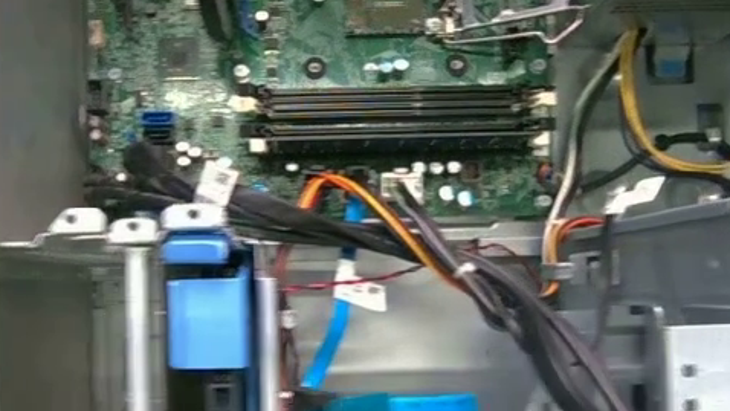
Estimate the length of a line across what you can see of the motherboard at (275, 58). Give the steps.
Real size ≈ 24.4 cm
Endpoints: (91, 57), (551, 61)
Size in the image = √((551 - 91)² + (61 - 57)²) = 460 px
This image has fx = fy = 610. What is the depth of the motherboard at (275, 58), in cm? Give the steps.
Distance = focal length · real size / size in the image = 610 · 24.4 / 460 = 32.4 cm
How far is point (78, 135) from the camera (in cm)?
30.6
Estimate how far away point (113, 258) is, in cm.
26.8
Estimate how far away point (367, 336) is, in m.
0.337
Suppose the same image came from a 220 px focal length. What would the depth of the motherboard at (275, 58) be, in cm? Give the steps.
Distance = focal length · real size / size in the image = 220 · 24.4 / 460 = 11.7 cm
